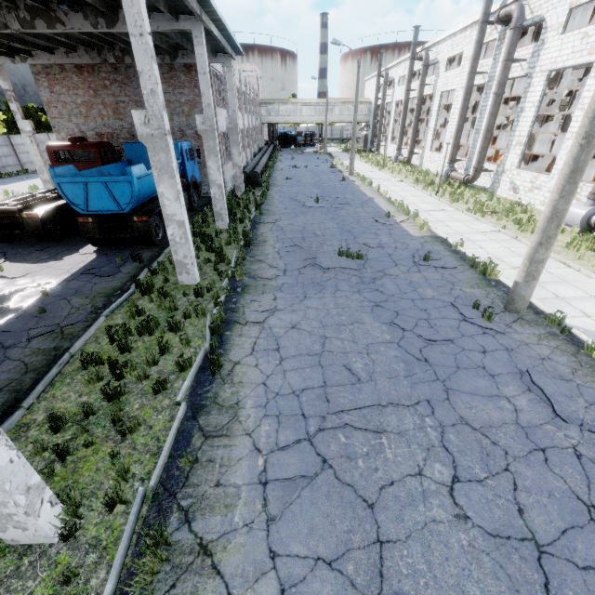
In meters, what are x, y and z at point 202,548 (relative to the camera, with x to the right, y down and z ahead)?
(-1.19, 3.12, 3.71)

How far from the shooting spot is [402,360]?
6.58 meters

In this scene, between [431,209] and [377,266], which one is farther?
[431,209]

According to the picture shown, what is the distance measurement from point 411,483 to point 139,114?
964 cm

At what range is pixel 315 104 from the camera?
50969mm

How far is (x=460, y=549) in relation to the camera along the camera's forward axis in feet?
12.0

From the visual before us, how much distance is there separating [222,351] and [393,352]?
12.9ft

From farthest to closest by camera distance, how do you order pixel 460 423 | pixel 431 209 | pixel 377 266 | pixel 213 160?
1. pixel 431 209
2. pixel 213 160
3. pixel 377 266
4. pixel 460 423

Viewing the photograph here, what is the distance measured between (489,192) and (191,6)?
19.8 m

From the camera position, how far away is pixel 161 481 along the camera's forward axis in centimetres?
441

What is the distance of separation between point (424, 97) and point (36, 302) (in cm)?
3850

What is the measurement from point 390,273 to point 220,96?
2038cm

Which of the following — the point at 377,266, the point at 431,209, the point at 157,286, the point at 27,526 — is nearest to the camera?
the point at 27,526

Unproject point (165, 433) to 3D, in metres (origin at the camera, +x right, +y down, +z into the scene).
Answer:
(-2.25, 2.33, 5.09)

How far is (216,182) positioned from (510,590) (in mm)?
14961

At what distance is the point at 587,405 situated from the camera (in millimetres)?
5480

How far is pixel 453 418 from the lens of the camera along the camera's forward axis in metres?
5.27

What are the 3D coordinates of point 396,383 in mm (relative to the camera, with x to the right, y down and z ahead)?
(1997, 1734, 6000)

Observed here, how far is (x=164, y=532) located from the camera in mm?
3805

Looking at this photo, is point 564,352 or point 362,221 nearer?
point 564,352

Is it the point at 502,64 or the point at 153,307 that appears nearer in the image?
the point at 153,307

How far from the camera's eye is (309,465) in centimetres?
455

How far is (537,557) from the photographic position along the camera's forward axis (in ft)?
11.8
